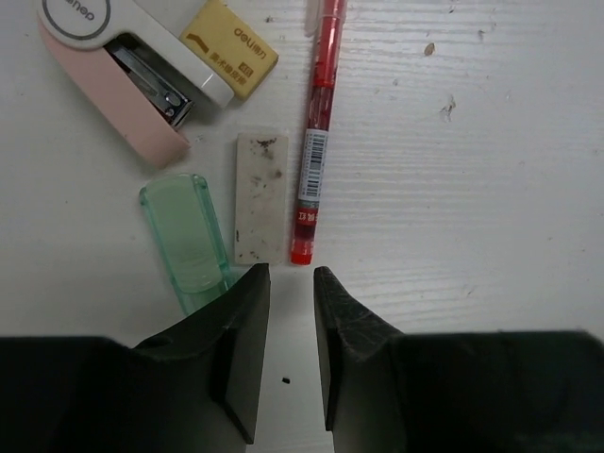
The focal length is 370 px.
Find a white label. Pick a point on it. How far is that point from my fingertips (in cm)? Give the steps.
Where the fingertips would meet: pixel (290, 272), depth: about 14.9 cm
White label: pixel (315, 145), depth: about 15.3 cm
Forward = object depth - fingertip depth = 15.3 - 14.9 = 0.4 cm
Right of the fingertips: about 1.0 cm
Down from the fingertips: about -5.2 cm
Distance = sqrt(forward^2 + right^2 + down^2) = sqrt(0.4^2 + 1.0^2 + (-5.2)^2) = 5.3 cm
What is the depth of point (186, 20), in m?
0.15
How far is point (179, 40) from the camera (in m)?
0.14
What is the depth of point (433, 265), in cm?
17.7
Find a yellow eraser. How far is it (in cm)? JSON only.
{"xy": [217, 35], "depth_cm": 13.8}
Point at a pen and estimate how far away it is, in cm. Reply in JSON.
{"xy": [307, 174], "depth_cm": 15.5}
